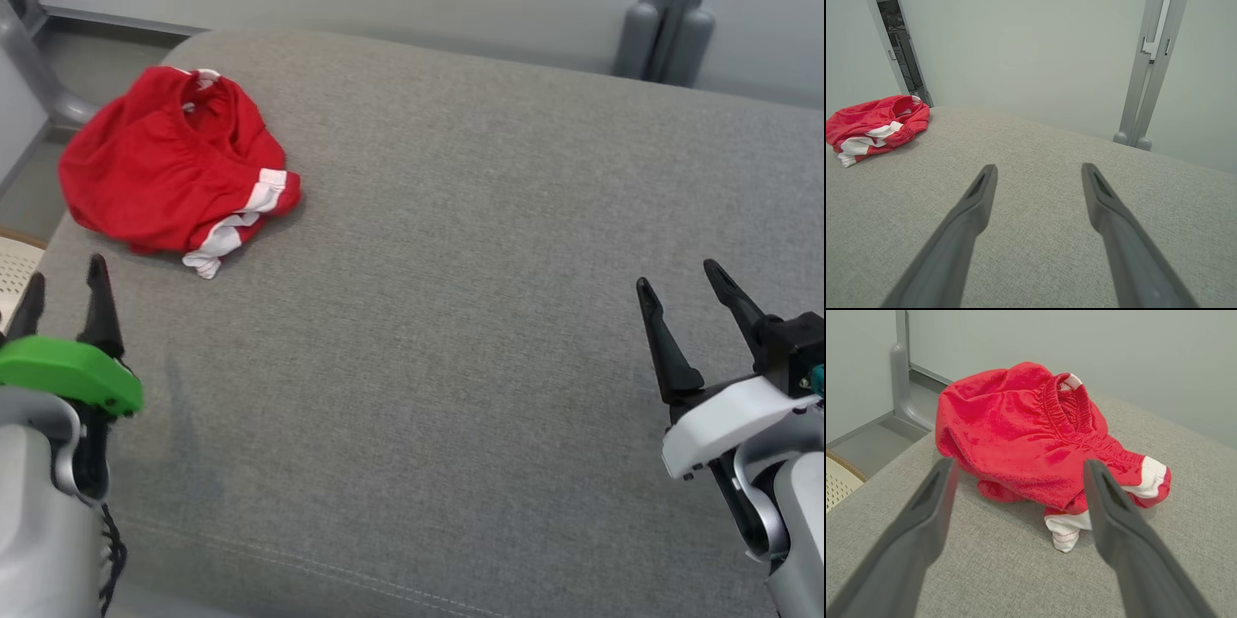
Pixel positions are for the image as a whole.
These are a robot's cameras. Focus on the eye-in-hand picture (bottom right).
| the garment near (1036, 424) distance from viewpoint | 31.8 centimetres. |
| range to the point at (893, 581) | 6.4 centimetres. |
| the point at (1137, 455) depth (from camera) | 26.9 centimetres. |
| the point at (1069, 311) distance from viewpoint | 67.4 centimetres. |
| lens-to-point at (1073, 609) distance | 21.2 centimetres. |
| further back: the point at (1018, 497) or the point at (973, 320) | The point at (973, 320). |
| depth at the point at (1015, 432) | 29.7 centimetres. |
